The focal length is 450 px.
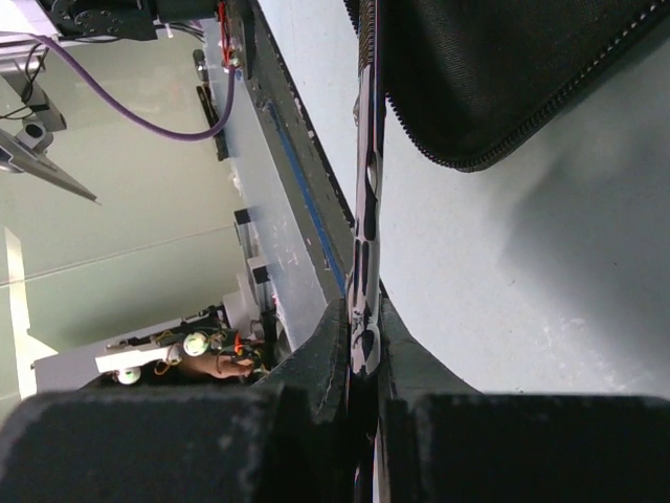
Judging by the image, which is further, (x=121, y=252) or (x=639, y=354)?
(x=121, y=252)

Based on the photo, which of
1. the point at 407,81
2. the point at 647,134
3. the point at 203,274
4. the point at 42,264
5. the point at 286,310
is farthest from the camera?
the point at 203,274

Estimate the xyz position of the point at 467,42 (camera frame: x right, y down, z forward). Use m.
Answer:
(0.032, -0.051, 0.107)

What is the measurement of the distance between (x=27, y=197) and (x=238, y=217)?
1132 millimetres

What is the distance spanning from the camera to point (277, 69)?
0.33 metres

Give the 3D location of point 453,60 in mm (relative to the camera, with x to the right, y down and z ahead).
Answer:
(31, -49, 114)

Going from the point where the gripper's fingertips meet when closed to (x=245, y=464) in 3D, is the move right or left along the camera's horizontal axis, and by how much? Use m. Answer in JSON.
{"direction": "left", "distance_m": 0.016}

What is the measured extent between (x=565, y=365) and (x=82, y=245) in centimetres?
187.4

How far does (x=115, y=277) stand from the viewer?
71.33 inches

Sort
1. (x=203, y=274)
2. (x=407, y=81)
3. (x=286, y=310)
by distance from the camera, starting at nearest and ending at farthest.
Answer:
(x=407, y=81) → (x=286, y=310) → (x=203, y=274)

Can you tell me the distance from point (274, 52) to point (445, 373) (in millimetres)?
294

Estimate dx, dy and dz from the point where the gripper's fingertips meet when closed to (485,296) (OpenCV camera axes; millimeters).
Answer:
(39, -3, -5)

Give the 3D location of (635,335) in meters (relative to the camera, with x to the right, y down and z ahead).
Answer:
(0.064, 0.018, 0.091)

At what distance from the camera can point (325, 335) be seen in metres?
0.11

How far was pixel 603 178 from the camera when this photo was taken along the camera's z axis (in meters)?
0.09

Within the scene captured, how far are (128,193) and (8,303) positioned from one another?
1.964 feet

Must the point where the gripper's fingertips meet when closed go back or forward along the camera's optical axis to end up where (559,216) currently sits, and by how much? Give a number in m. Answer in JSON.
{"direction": "back", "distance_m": 0.046}

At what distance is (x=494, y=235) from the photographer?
13.1 centimetres

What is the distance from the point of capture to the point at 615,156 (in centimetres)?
8.5

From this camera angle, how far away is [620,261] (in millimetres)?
90

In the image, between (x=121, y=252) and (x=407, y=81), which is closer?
(x=407, y=81)

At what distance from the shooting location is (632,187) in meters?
0.08

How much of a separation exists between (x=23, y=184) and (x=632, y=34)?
185.4 centimetres

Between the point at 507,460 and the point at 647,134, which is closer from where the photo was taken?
the point at 507,460

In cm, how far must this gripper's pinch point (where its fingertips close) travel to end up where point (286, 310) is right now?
53.9

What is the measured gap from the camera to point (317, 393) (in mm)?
74

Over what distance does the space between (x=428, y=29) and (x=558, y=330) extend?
8.8cm
